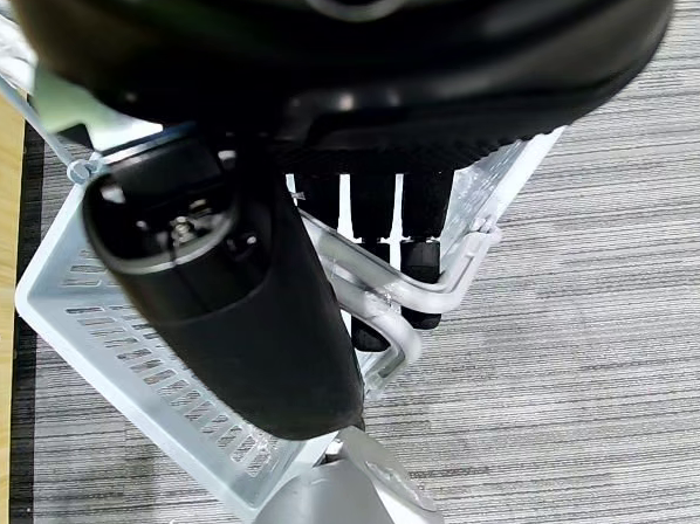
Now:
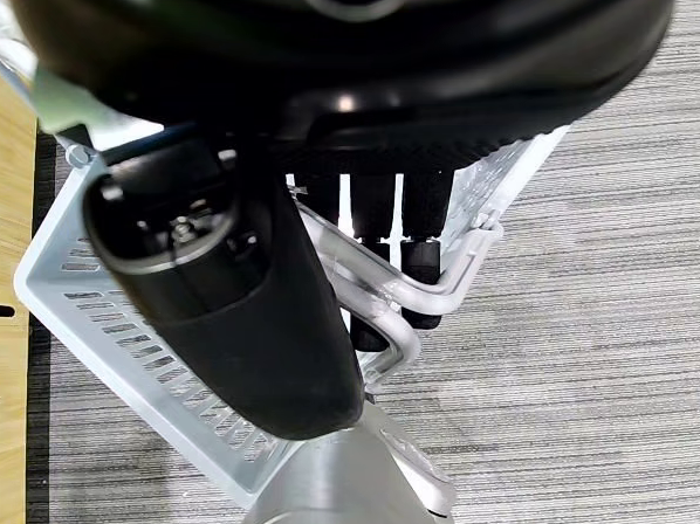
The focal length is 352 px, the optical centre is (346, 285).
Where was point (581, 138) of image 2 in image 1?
[565, 161]
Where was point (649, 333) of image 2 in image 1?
[635, 354]
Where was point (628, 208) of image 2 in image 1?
[612, 230]
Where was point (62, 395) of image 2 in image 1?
[46, 421]
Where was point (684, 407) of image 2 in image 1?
[671, 428]
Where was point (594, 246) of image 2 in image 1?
[580, 267]
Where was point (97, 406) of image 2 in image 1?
[83, 432]
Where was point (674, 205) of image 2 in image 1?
[658, 226]
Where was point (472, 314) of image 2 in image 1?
[462, 334]
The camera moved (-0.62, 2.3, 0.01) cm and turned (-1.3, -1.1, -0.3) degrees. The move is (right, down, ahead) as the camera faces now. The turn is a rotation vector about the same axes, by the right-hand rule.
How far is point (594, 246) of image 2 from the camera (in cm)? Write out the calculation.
Match in image 1: (580, 267)
Lens distortion: small
With the camera's turn undone = (580, 267) rotated by (1.3, 1.1, 0.3) degrees = (590, 260)
Parallax in y = 260 - 246 = 14 px
Pixels from centre = 260 - 285 = -25 px
Depth = (focal length · move down - pixels from centre · move ahead) / parallax = (352 · 2.3 - (-25) · 0.01) / 14 = (809.6 - (-0.25)) / 14 = 809.85 / 14 = 57.8 cm
